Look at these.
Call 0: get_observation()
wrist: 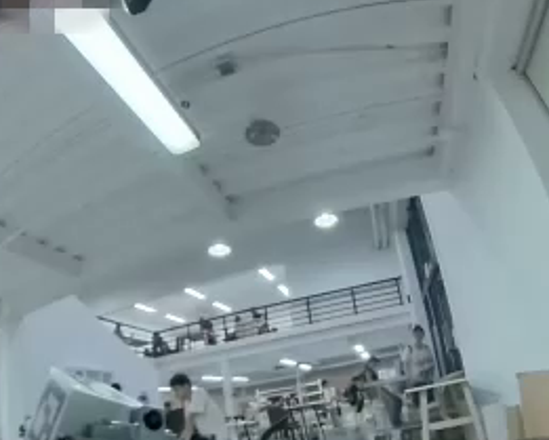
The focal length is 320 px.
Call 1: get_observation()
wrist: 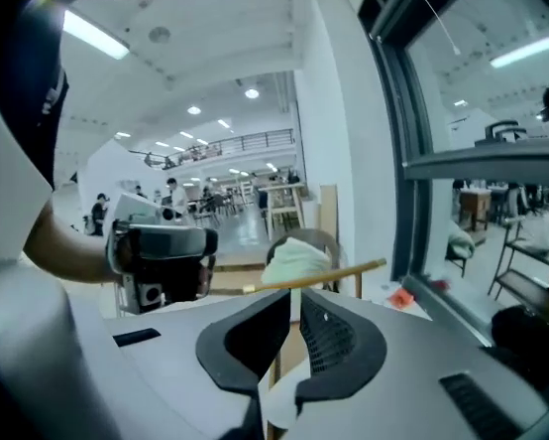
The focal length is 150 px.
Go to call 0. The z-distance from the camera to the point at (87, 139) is 7 feet.
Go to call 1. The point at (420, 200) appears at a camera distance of 2 feet.
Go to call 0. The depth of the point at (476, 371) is 6 feet.
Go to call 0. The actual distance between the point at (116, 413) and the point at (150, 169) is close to 9 feet.
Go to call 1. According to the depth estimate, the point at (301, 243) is 4 feet from the camera.
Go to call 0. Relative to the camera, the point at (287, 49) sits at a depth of 6 feet.
